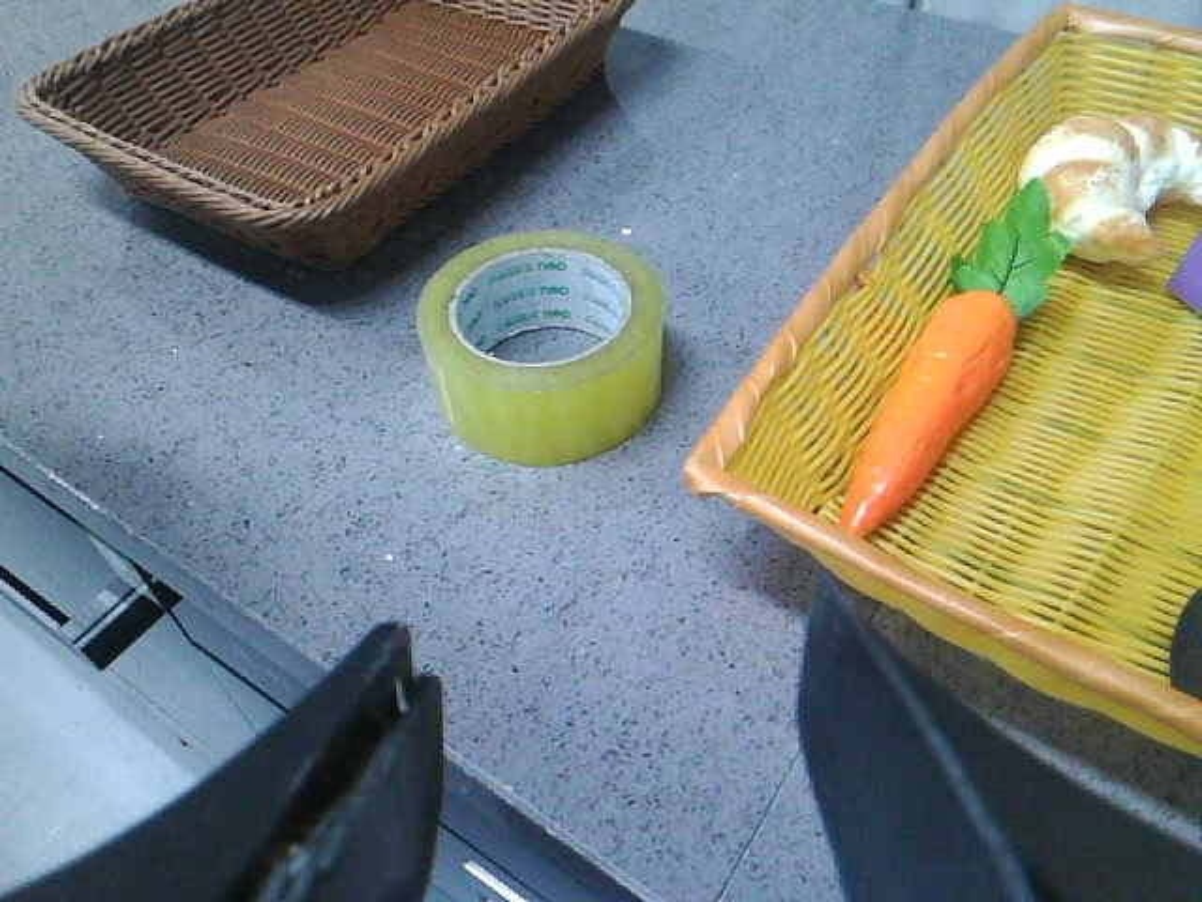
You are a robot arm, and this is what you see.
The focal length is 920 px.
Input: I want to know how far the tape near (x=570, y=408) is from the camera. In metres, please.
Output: 0.389
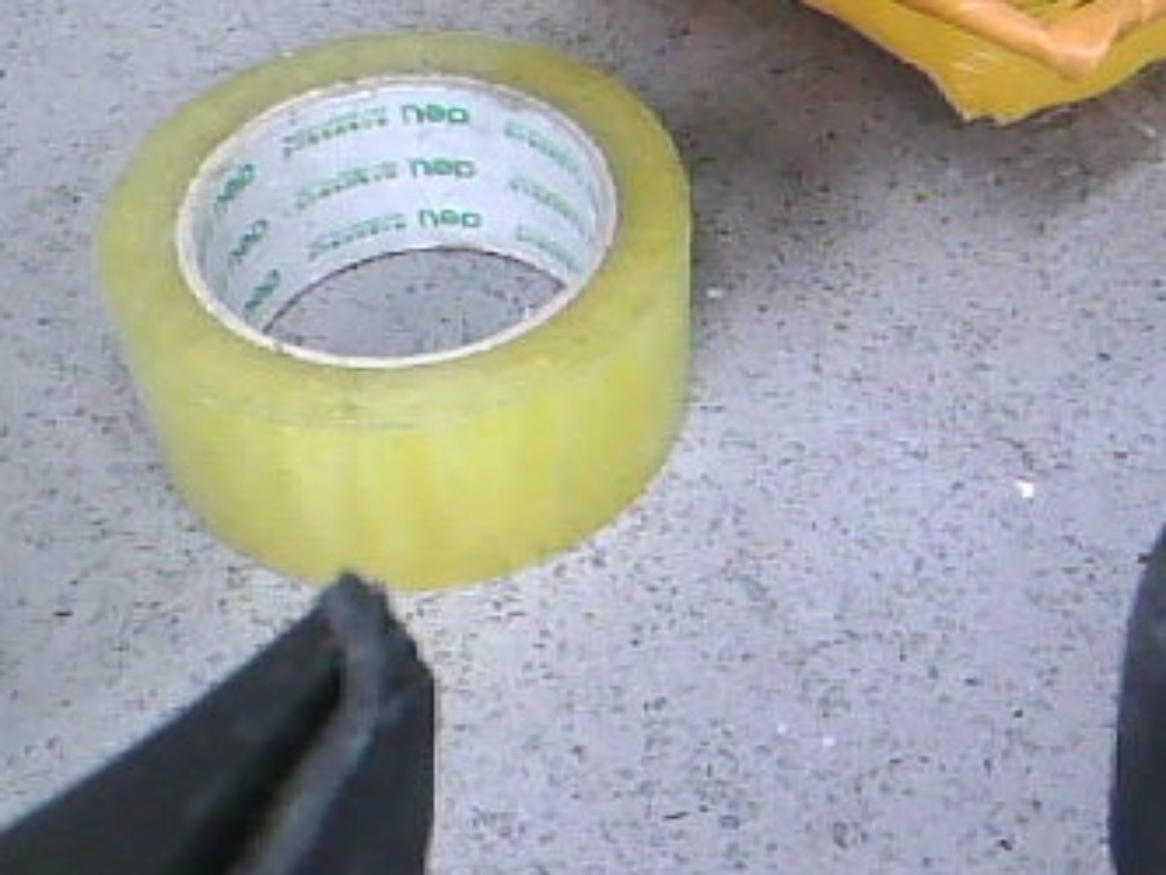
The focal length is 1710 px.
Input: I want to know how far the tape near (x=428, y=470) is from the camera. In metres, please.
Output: 0.304
